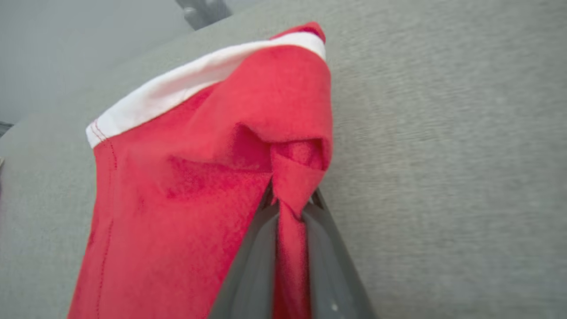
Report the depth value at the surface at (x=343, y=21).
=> 0.159 m
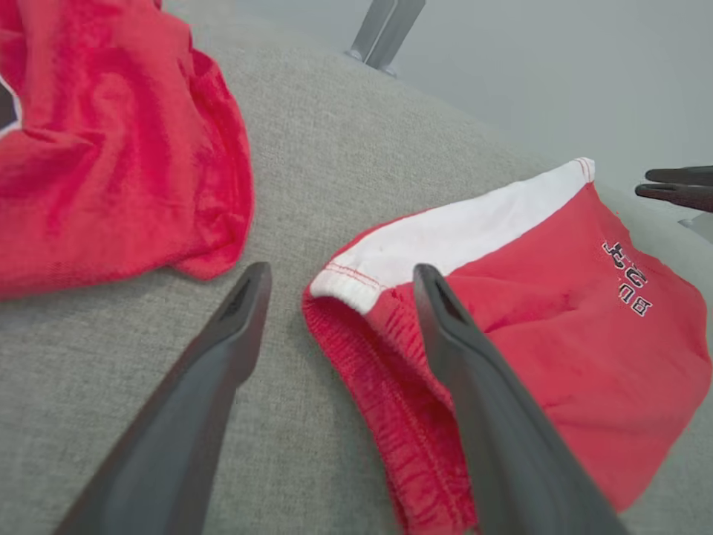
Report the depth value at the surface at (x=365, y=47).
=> 0.606 m
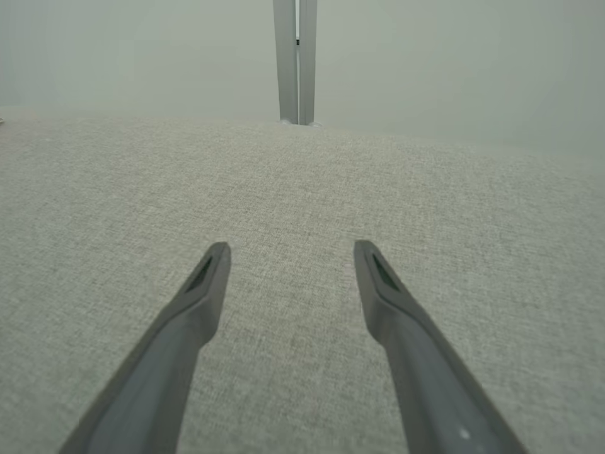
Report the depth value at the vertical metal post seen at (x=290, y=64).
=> 0.592 m
